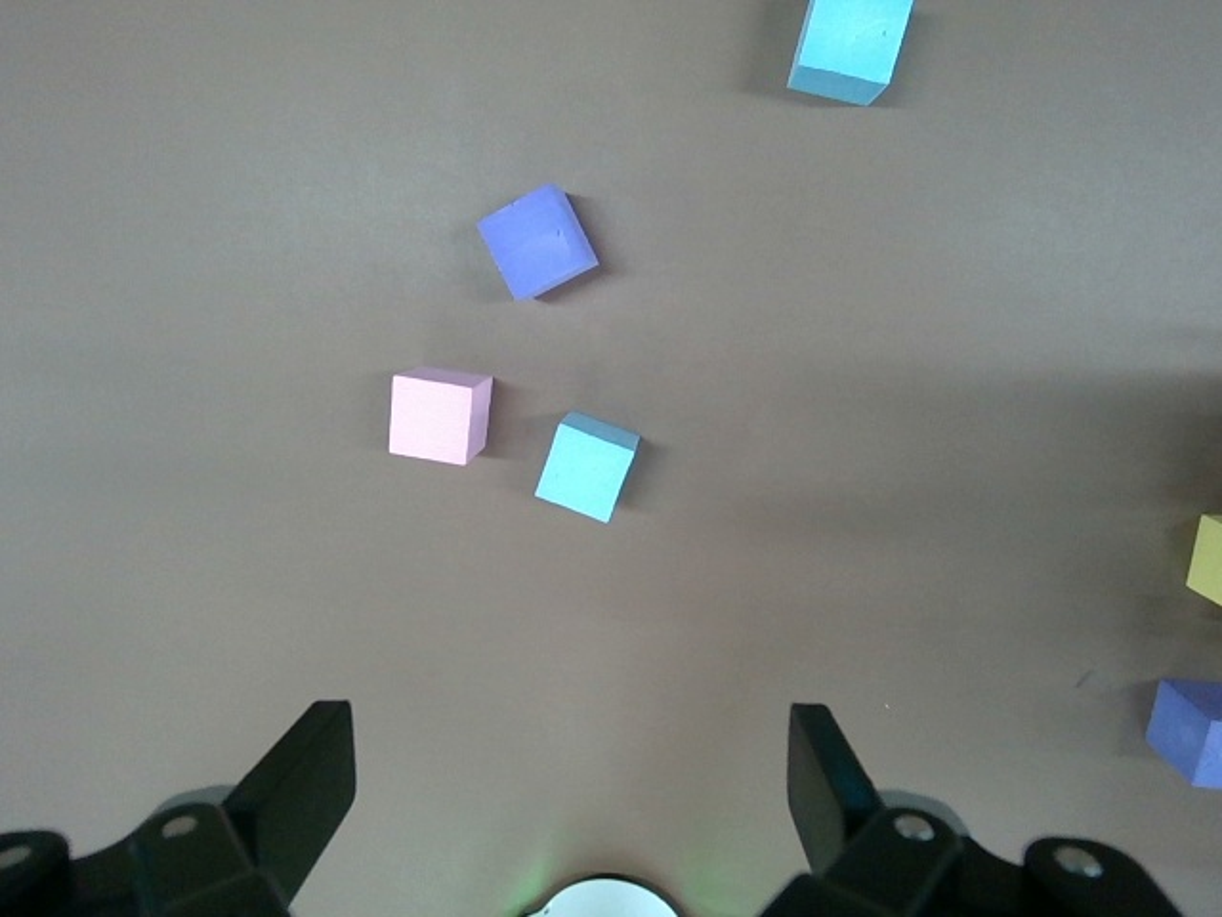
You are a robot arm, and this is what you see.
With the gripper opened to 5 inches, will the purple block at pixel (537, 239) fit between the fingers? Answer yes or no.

Yes.

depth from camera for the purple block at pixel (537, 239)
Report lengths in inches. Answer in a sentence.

The camera is separated from the purple block at pixel (537, 239) by 20.3 inches.

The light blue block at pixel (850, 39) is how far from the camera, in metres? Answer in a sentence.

The light blue block at pixel (850, 39) appears at a camera distance of 0.467 metres.

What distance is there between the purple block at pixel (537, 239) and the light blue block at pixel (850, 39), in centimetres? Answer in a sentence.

The distance of the purple block at pixel (537, 239) from the light blue block at pixel (850, 39) is about 23.9 centimetres.

